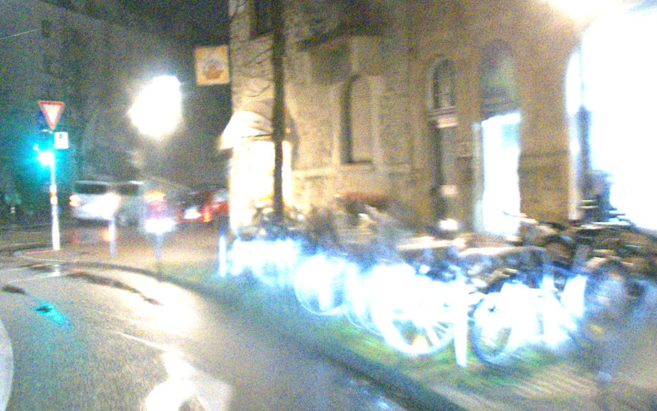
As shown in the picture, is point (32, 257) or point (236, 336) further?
point (32, 257)

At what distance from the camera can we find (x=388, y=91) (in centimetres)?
1636

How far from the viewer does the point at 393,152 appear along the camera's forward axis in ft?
53.9

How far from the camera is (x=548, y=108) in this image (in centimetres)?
1265

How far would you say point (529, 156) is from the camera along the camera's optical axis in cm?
1304

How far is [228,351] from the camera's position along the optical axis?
7.40 metres

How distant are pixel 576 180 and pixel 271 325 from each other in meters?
5.87

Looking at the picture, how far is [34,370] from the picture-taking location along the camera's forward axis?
663 cm

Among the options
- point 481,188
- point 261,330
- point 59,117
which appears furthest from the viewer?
point 59,117

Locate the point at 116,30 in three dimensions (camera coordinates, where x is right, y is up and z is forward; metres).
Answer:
(-19.80, 15.54, 70.33)

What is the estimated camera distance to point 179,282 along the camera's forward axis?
12.4 meters

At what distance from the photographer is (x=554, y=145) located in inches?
493

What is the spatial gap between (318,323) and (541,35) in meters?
7.01

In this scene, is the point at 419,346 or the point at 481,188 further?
the point at 481,188

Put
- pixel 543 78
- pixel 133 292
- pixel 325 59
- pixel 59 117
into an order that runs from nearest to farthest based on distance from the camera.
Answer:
pixel 133 292 → pixel 543 78 → pixel 325 59 → pixel 59 117

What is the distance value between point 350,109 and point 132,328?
34.0ft

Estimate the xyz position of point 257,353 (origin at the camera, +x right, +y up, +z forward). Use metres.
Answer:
(-0.69, -1.37, 7.41)

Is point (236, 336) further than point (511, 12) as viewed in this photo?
No

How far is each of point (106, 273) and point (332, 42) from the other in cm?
679

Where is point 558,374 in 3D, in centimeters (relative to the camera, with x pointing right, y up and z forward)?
(178, -124, 597)

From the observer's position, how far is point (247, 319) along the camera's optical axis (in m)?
9.28

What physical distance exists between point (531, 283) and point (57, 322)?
5656mm

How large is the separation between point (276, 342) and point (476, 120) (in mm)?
7674
